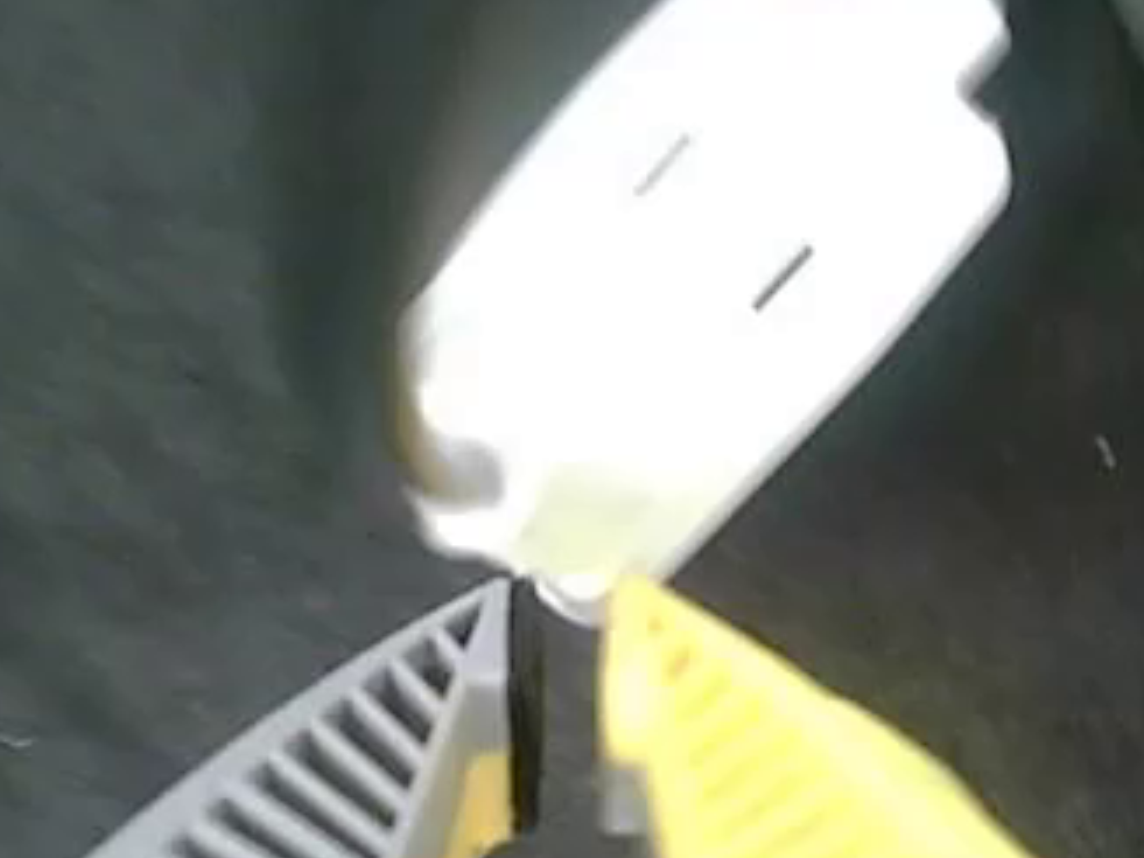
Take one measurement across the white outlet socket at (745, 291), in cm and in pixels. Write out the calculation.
Real size ≈ 3.1 cm
Edge pixels: (550, 115), (852, 387)
Size in the image = √((852 - 550)² + (387 - 115)²) = 406 px
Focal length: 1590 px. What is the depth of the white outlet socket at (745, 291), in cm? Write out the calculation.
Distance from the camera = focal length × real size / size in the image = 1590 × 3.1 / 406 = 12.1 cm
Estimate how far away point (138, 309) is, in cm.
14.4
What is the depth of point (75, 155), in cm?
14.2
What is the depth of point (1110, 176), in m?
0.133
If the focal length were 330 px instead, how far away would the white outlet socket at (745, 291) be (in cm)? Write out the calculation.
Distance from the camera = focal length × real size / size in the image = 330 × 3.1 / 406 = 2.5 cm
